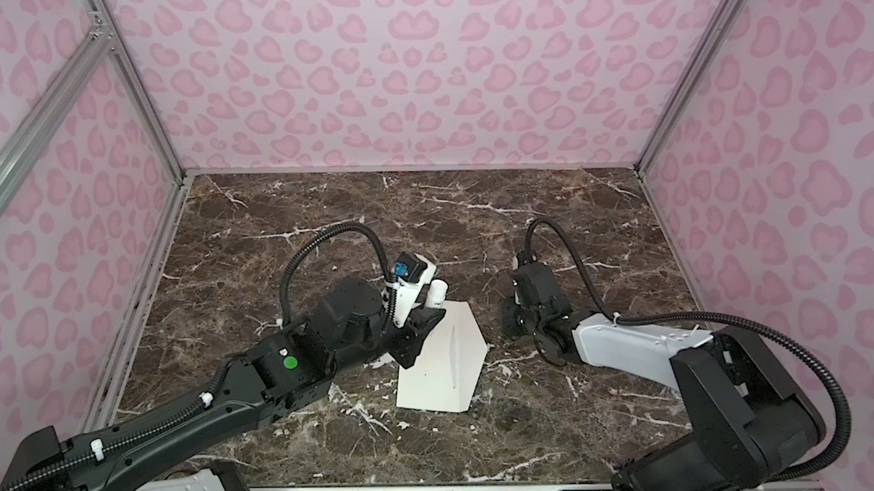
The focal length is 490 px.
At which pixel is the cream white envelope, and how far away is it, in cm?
(444, 373), 89.5 cm
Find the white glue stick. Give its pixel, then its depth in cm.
(438, 291), 69.0 cm
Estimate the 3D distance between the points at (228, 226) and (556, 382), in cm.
76.5
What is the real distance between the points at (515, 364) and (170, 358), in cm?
65.0
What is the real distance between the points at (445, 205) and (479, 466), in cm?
56.2
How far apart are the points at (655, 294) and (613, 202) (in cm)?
24.9
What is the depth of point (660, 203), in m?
1.217
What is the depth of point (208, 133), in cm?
118.5
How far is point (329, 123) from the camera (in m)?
1.165
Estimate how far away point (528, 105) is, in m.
1.139
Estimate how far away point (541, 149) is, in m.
1.236
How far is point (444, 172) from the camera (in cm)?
123.2
